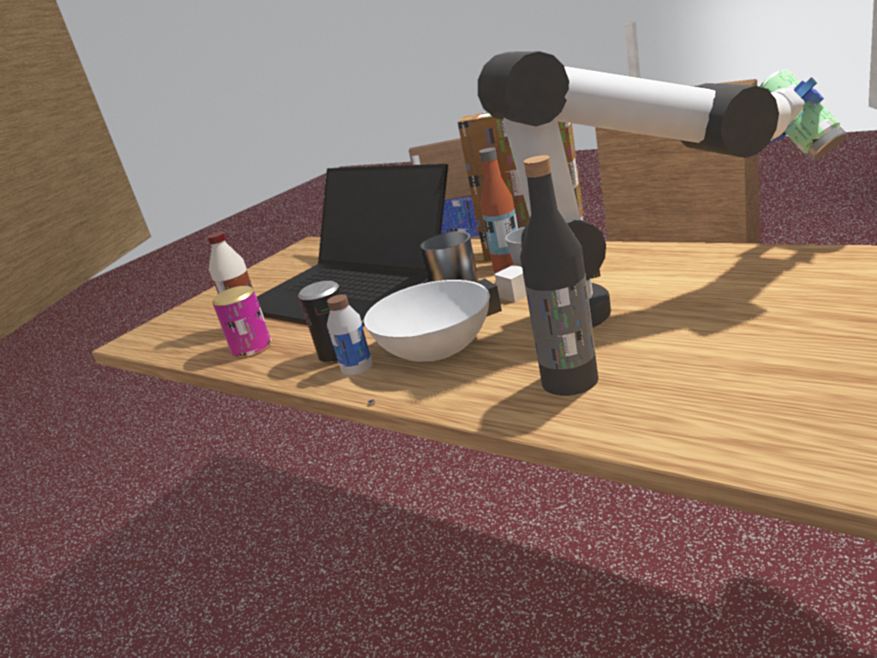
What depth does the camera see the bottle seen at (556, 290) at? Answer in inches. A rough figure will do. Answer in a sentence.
The bottle seen at (556, 290) appears at a camera distance of 33 in.
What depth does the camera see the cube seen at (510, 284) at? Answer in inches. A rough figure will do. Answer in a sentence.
The cube seen at (510, 284) appears at a camera distance of 47 in.
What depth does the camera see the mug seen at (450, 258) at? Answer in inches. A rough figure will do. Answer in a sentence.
The mug seen at (450, 258) appears at a camera distance of 47 in.
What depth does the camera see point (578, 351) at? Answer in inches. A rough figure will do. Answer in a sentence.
Point (578, 351) appears at a camera distance of 34 in.
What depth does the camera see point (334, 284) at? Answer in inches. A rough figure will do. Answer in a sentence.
Point (334, 284) appears at a camera distance of 44 in.
